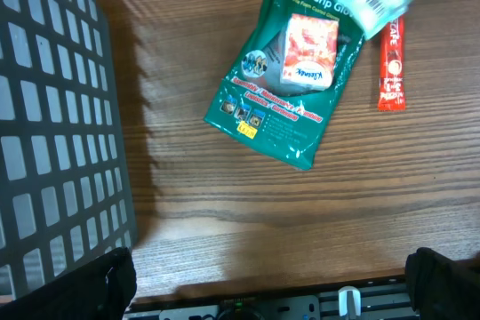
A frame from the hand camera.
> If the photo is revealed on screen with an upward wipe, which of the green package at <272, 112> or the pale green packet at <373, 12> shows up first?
the green package
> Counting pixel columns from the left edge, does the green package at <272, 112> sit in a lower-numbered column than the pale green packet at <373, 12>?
yes
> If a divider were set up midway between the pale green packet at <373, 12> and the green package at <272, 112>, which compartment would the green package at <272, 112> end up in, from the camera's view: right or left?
left
